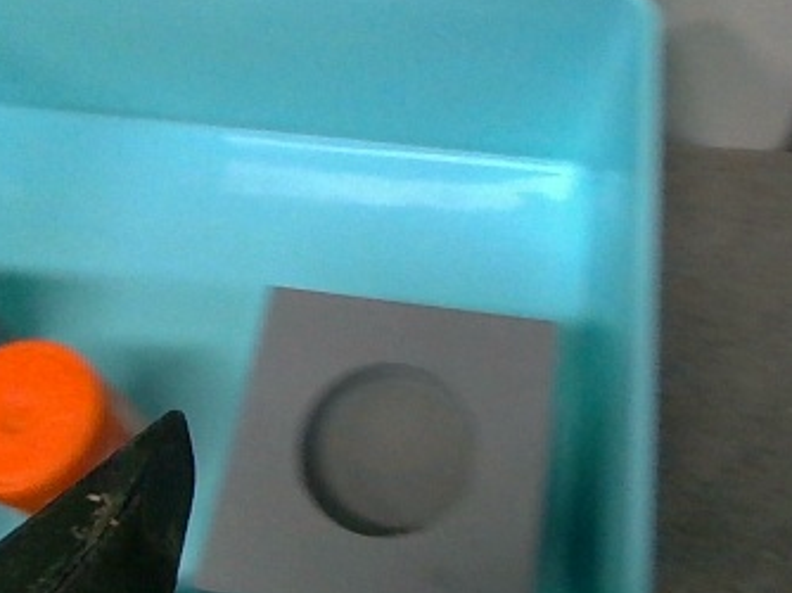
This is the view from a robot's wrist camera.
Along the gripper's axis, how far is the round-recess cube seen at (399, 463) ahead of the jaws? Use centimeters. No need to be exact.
About 13 cm.
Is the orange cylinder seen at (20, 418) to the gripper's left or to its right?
The orange cylinder seen at (20, 418)? left.
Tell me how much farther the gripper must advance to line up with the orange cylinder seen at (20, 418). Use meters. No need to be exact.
Approx. 0.13 m.
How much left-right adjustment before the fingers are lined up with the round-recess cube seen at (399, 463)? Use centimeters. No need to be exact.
For the round-recess cube seen at (399, 463): 3 cm left.
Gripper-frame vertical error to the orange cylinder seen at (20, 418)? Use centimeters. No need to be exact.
The gripper's vertical error to the orange cylinder seen at (20, 418), expressed in its own frame, is 11 cm down.
